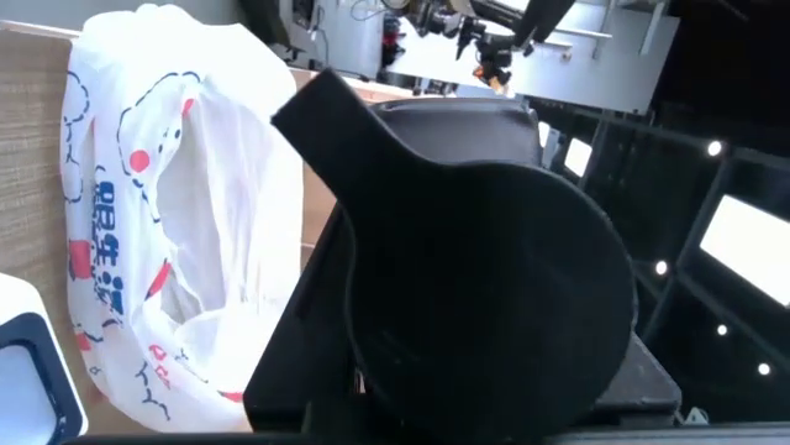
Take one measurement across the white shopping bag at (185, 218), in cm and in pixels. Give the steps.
Actual span ≈ 20.4 cm
Endpoints: (67, 218), (301, 218)
Span in pixels = 301 - 67 = 234 px
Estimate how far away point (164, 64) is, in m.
0.253
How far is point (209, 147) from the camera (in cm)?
39.4
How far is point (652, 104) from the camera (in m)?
3.634
